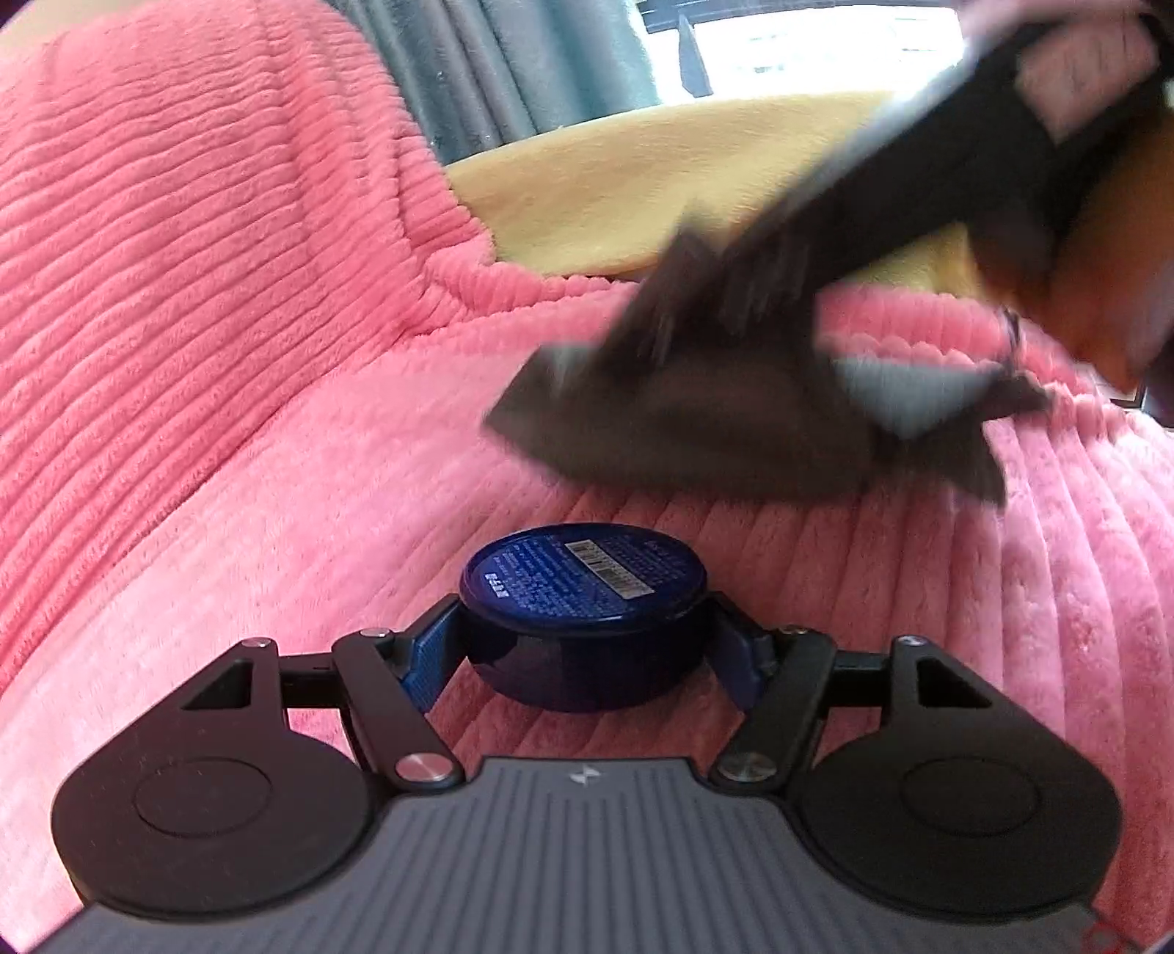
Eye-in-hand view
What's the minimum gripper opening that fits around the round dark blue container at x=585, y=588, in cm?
I'd say 5.6 cm.
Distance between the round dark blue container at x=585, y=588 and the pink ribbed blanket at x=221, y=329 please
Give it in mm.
My estimate is 347 mm.
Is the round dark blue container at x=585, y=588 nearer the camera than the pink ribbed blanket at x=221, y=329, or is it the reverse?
The round dark blue container is nearer.
